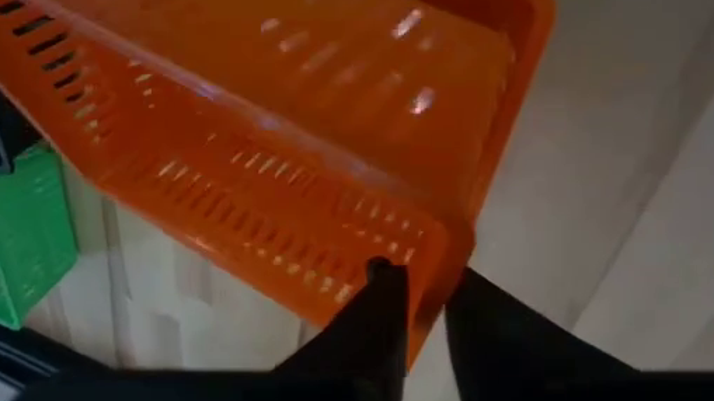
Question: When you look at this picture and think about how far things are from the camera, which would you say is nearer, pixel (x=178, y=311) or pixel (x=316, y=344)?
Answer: Going with pixel (x=316, y=344).

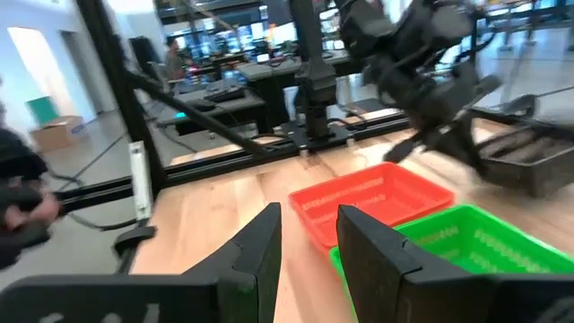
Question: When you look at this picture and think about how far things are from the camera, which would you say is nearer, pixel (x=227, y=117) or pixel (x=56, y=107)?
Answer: Going with pixel (x=227, y=117).

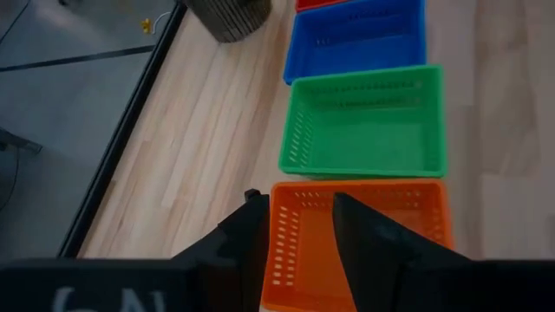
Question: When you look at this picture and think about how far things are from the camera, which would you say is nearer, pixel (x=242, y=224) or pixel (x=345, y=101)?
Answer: Going with pixel (x=242, y=224).

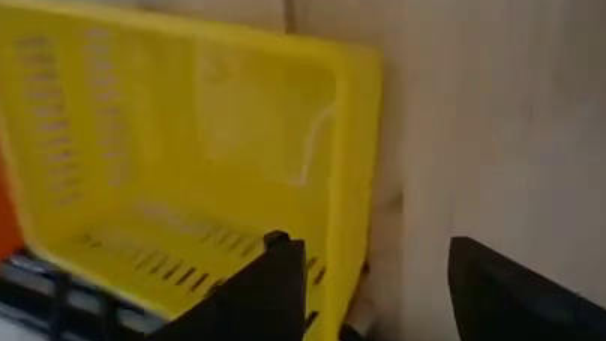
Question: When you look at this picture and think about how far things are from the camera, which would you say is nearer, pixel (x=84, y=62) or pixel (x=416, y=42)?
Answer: Going with pixel (x=416, y=42).

